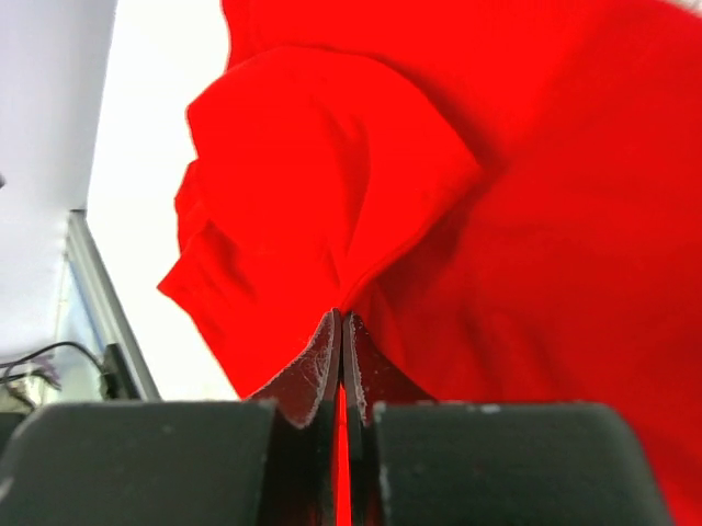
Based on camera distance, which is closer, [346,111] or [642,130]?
[642,130]

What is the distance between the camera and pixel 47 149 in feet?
1.626

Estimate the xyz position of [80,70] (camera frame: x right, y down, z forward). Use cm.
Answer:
(-29.1, -21.0, 46.0)

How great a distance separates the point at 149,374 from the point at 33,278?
33.0 centimetres

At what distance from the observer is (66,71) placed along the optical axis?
0.454 metres

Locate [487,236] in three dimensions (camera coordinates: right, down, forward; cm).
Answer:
(4.8, -1.0, 14.8)

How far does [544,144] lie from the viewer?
0.132 metres

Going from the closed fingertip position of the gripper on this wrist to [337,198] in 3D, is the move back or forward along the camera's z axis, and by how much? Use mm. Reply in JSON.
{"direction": "forward", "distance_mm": 35}

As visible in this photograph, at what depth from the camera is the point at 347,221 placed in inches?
7.10

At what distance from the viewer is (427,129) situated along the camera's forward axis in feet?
0.500

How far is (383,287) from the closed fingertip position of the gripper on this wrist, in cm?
3.3

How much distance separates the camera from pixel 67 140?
1.648ft

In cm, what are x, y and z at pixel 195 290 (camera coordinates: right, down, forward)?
(-10.1, 1.8, 28.2)

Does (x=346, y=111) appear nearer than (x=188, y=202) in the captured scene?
Yes

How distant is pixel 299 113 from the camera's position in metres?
0.193

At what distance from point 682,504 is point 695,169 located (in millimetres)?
91

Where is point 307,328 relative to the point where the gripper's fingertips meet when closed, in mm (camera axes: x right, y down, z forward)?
(-19, 11, 64)

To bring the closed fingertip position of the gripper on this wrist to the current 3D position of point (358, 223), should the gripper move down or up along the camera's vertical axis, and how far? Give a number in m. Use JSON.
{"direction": "up", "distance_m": 0.037}

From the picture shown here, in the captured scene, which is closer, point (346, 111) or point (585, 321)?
point (585, 321)

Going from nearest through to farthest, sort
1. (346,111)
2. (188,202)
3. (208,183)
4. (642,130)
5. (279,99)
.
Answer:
(642,130), (346,111), (279,99), (208,183), (188,202)

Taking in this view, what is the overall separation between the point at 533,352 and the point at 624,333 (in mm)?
28

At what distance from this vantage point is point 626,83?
0.378ft

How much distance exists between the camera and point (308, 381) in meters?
0.087

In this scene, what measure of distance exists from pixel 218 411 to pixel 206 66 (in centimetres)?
30.1

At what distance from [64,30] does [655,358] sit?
55.1 centimetres

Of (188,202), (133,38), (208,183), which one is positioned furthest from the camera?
(133,38)

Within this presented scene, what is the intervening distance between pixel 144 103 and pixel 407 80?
0.293 meters
